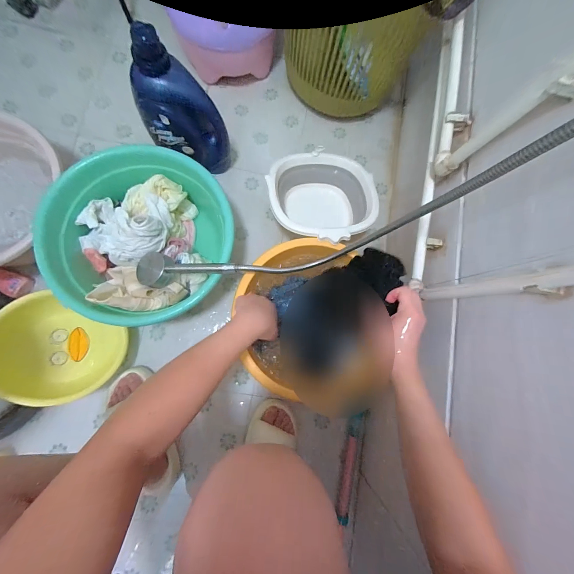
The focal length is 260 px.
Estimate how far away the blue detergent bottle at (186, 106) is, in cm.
57.5
